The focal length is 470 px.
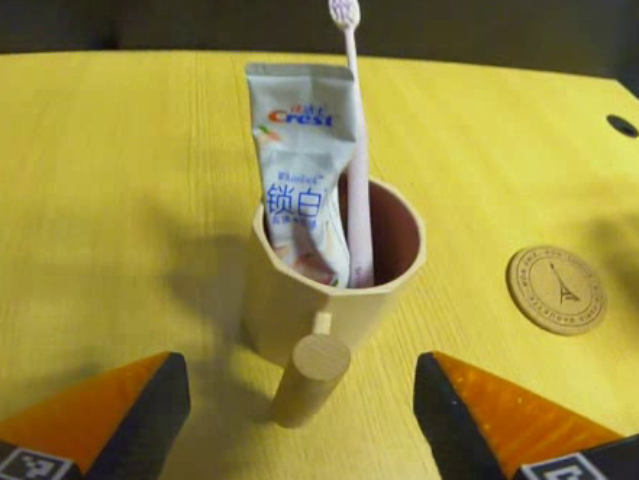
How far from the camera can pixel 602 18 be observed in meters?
0.456

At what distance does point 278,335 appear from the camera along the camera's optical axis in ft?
0.712

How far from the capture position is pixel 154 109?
369 mm

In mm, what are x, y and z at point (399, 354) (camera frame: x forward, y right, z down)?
(270, 47, 79)

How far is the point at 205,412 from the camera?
0.226 metres

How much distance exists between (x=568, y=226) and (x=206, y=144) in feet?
1.053

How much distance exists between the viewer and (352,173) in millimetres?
195

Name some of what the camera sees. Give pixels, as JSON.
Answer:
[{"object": "cup", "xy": [332, 286]}]

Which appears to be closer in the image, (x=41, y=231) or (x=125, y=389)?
(x=125, y=389)

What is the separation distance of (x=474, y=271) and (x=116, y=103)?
33.4cm

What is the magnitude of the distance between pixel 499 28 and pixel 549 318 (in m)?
0.378

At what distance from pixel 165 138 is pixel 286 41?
0.185 m

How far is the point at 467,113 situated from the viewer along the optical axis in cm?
45.2

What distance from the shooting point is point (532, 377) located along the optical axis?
0.272 meters

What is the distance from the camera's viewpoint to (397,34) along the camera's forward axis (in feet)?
1.473

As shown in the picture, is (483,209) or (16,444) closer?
(16,444)

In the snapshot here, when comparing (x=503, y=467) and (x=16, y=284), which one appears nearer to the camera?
(x=503, y=467)

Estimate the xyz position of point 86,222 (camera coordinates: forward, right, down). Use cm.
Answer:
(28.3, -15.5, -0.8)
